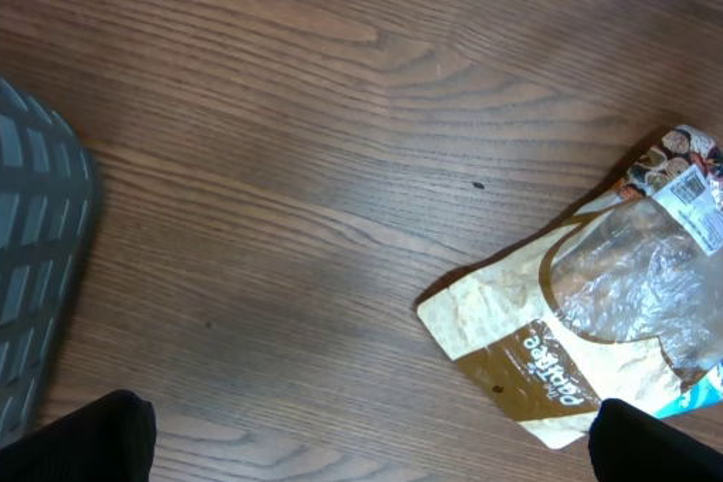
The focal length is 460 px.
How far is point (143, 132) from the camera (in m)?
0.293
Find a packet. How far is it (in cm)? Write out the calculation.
Pixel: (614, 311)
Edges: (563, 224), (690, 408)
Span in the image = sqrt((690 - 563)^2 + (408 - 224)^2) = 224 px
Real span ≈ 14.7 cm
Depth = focal length * real span / span in the image = 460 * 14.7 / 224 = 30.2 cm
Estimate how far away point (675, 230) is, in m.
0.283
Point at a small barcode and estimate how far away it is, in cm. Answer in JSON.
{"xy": [686, 189], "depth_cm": 28.7}
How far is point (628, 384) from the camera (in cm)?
27.9
